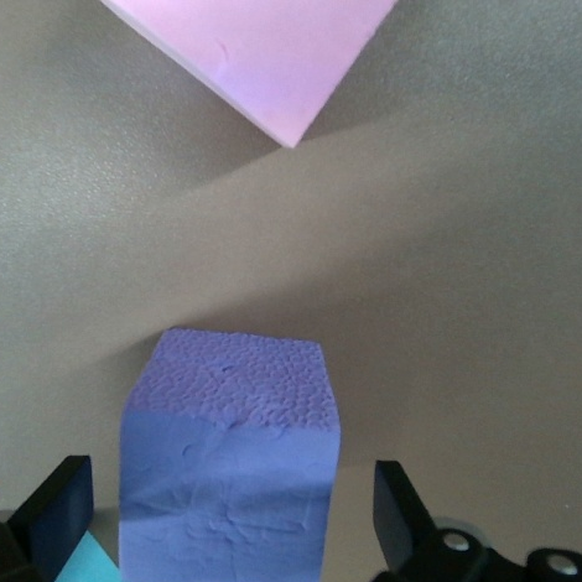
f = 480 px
The gripper-frame move from the fingertips to the light-blue cube seen at [89, 573] is 6 centimetres left, 5 centimetres down and 3 centimetres forward.
